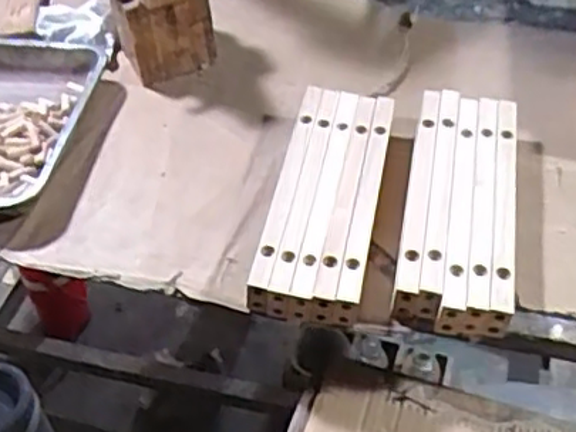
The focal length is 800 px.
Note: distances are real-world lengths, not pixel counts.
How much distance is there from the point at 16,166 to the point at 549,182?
56.7cm

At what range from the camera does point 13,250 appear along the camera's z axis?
0.793m

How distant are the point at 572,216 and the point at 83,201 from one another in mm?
502

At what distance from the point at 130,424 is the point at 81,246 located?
2.700ft

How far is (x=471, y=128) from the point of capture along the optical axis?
2.771 ft

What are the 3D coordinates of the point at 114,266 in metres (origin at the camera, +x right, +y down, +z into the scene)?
(-0.168, 0.049, 0.775)

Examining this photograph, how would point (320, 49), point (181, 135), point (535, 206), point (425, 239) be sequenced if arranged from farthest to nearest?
point (320, 49) → point (181, 135) → point (535, 206) → point (425, 239)

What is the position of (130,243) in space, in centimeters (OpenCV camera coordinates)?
(-15.7, 2.8, 79.3)

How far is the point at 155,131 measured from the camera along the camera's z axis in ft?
3.061

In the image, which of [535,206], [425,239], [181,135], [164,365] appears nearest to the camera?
[425,239]

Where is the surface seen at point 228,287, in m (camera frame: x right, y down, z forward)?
(-0.056, 0.067, 0.751)

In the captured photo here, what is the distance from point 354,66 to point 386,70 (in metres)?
0.043

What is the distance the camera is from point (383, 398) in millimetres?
753

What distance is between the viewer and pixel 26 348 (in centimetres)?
156.8

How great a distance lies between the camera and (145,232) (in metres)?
0.796

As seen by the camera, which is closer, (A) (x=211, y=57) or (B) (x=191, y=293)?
(B) (x=191, y=293)

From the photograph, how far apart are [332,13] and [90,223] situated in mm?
462

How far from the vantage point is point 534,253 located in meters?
0.776

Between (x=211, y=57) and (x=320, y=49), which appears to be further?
(x=320, y=49)

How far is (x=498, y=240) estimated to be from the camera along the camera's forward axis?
29.41 inches

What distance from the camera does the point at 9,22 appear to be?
1055mm

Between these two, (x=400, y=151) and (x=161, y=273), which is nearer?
(x=161, y=273)

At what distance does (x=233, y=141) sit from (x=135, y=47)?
0.167 m
